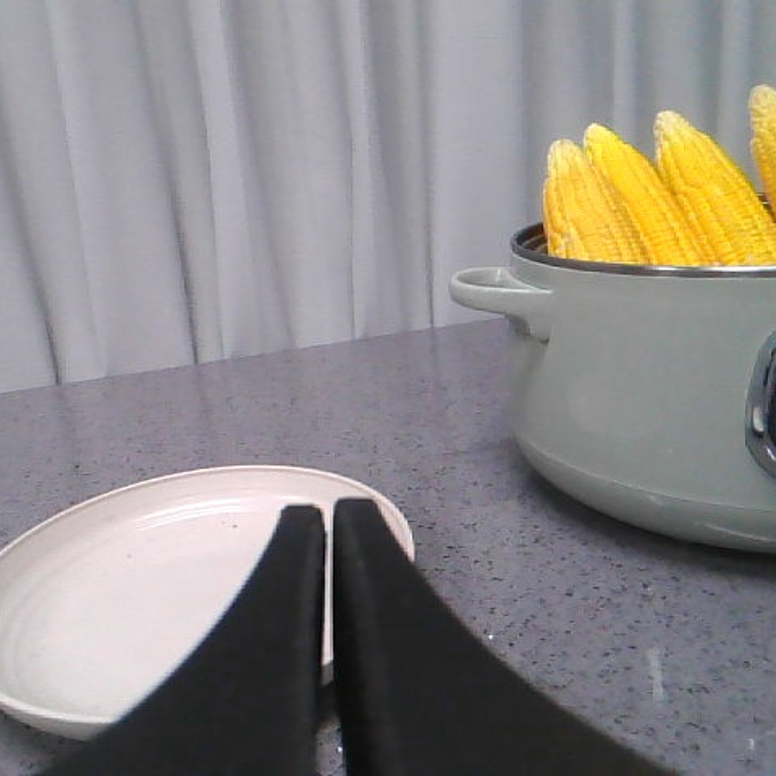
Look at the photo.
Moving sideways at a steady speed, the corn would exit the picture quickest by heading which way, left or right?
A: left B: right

B

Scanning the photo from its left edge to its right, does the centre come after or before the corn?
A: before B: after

A

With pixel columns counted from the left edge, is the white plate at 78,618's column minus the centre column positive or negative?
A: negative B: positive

A

